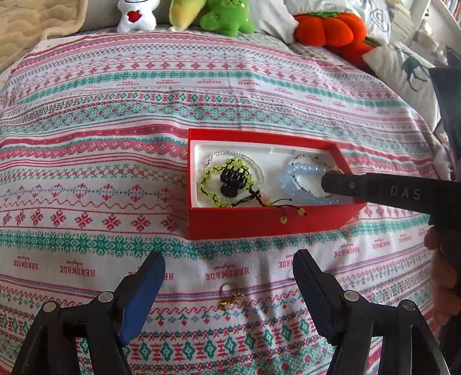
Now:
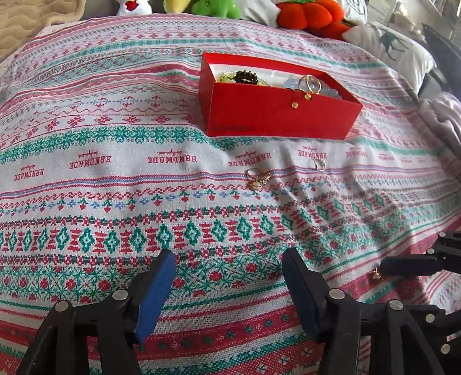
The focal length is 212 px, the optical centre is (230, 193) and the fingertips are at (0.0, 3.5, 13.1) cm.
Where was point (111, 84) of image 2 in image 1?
[93, 156]
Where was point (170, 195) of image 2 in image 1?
[148, 317]
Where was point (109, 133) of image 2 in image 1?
[90, 245]
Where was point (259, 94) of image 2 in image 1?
[242, 214]
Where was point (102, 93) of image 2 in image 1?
[83, 171]
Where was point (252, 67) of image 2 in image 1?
[248, 142]
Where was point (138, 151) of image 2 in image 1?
[119, 266]
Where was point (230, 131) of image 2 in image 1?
[211, 236]
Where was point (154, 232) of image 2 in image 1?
[137, 347]
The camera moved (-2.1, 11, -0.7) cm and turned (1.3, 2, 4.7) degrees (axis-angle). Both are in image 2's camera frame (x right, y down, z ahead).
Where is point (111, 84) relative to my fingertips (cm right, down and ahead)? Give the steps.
Same point in image 1: (93, 156)
Lens distortion: too large to triangulate
Depth: about 20.6 cm
Right of the camera: about -14.7 cm
Down from the camera: about -13.5 cm
From the fingertips = (right, down, depth) - fingertips = (-14.7, -13.5, 20.6) - (0.0, 3.5, 13.1) = (-14.7, -17.0, 7.5) cm
Between the fingers? no
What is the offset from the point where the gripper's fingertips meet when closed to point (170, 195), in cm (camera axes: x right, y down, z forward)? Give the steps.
Same point in image 1: (148, 317)
Lens distortion: too large to triangulate
Depth: about 14.8 cm
Right of the camera = (x - centre x) * depth / focal length = (170 - 230) * 14.8 / 212 = -4.2 cm
Down from the camera = (y - centre y) * depth / focal length = (195 - 193) * 14.8 / 212 = 0.1 cm
From the fingertips = (right, down, depth) - fingertips = (-4.2, 0.1, 14.8) - (0.0, 3.5, 13.1) = (-4.2, -3.4, 1.7) cm
Between the fingers? no
